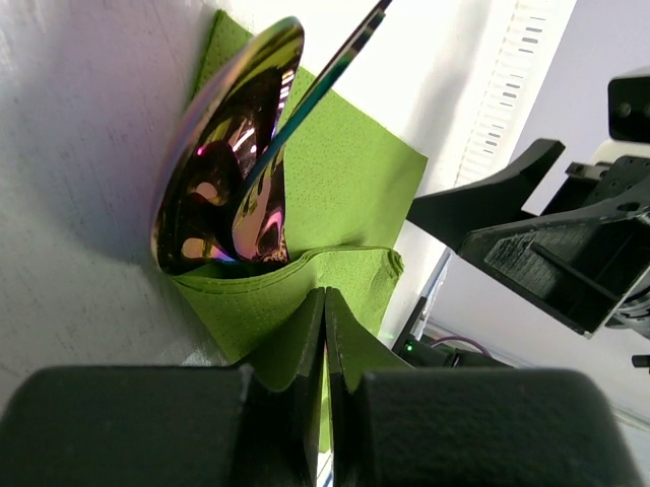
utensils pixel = (230, 172)
